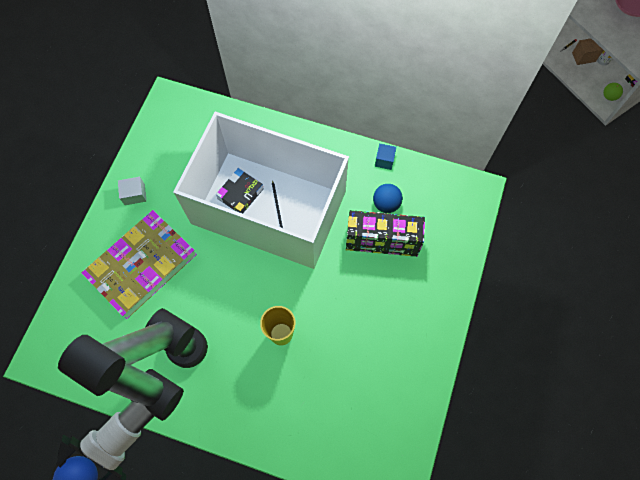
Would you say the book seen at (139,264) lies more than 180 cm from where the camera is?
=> no
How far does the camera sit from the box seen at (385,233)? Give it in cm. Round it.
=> 124 cm
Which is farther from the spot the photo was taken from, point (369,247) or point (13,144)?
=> point (13,144)
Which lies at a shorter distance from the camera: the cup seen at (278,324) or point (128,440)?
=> point (128,440)
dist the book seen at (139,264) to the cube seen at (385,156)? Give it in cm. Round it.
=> 60 cm
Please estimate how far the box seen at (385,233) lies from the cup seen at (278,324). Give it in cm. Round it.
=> 30 cm
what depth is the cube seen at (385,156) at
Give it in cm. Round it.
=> 136 cm
